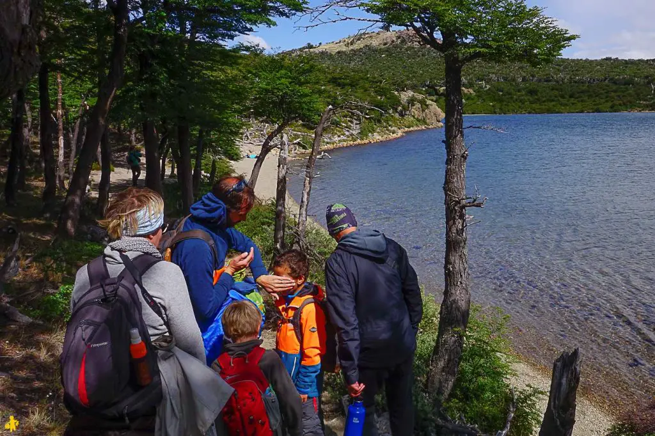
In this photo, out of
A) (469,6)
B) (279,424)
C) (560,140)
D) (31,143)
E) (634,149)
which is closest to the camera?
(279,424)

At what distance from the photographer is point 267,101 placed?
15320 mm

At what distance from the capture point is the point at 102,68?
38.1ft

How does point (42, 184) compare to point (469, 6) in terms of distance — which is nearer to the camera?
point (469, 6)

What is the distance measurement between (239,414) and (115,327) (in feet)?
3.66

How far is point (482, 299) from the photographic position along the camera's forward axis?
12484 mm

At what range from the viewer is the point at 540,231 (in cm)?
1842

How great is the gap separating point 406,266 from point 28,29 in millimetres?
2614

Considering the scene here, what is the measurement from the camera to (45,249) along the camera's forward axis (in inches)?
356

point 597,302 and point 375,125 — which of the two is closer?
point 597,302

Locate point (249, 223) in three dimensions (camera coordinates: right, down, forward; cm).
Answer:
(-228, 16, 1489)

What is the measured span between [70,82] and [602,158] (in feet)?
112

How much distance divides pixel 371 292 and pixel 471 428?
2749 mm

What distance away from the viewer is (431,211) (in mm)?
21922

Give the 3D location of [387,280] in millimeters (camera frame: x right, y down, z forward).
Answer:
(390, 407, 3314)

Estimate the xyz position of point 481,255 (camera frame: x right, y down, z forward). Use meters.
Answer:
(4.78, 1.16, 15.80)

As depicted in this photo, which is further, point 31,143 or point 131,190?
point 31,143

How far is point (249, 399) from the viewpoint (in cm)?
282

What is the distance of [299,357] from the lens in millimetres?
3307

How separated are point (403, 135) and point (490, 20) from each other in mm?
60166

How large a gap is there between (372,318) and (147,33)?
34.7ft

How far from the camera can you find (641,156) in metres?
35.7

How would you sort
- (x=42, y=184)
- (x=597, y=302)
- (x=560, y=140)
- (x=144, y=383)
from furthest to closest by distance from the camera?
1. (x=560, y=140)
2. (x=42, y=184)
3. (x=597, y=302)
4. (x=144, y=383)
